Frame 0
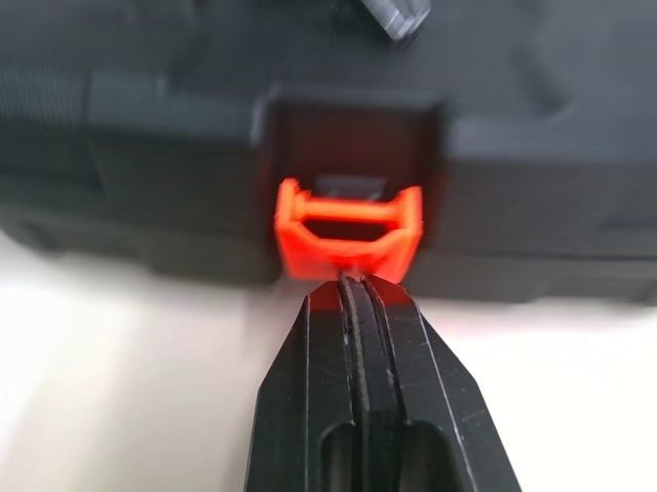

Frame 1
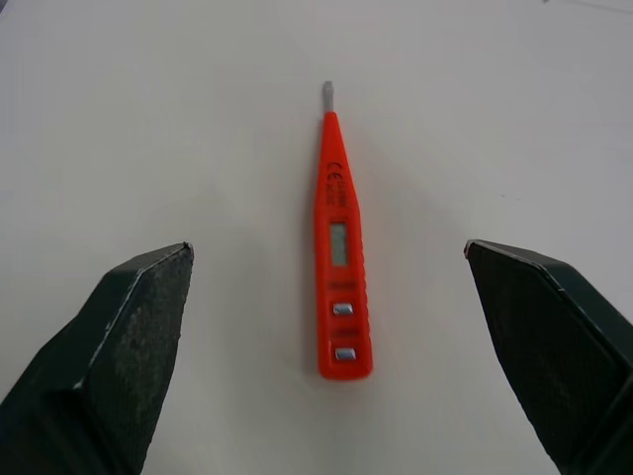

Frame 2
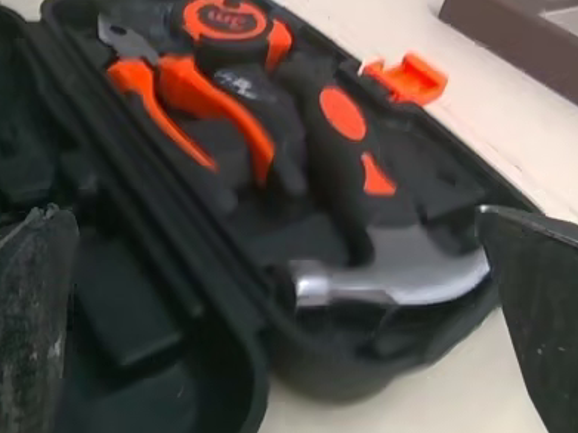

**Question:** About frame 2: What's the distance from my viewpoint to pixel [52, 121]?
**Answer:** It's roughly 21.6 cm from the lens.

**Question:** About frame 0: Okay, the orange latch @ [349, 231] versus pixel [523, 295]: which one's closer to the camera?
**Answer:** The orange latch @ [349, 231] sits closer.

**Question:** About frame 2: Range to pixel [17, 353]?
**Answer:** About 7.0 cm.

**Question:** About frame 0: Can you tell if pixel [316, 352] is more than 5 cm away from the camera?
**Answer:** yes

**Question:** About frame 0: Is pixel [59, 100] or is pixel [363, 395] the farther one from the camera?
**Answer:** I think pixel [59, 100].

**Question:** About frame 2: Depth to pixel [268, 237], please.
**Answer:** Looks like 21.5 cm.

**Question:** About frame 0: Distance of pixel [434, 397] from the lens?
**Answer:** I'd say 5.8 cm.

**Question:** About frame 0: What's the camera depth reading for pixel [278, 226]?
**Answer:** It's roughly 8.2 cm from the lens.

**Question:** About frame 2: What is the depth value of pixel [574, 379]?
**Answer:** About 7.8 cm from the camera.

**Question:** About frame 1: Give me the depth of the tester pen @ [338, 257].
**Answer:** Looks like 13.5 cm.

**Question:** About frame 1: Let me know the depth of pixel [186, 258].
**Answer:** Roughly 9.2 cm from the viewpoint.

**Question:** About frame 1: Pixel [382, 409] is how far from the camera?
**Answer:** That's 12.2 cm.

